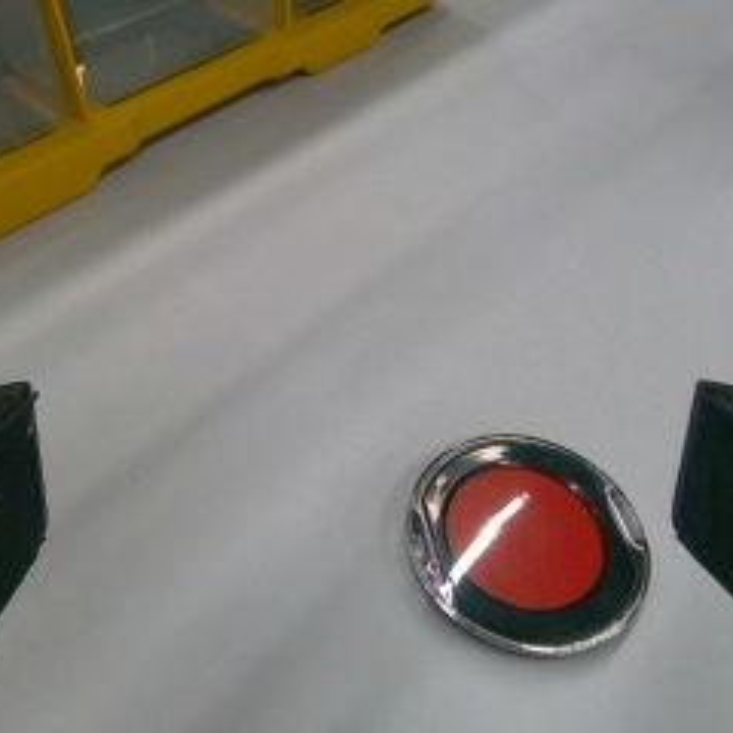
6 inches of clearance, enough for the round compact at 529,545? Yes
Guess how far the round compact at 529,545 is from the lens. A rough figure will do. 7 inches, roughly.
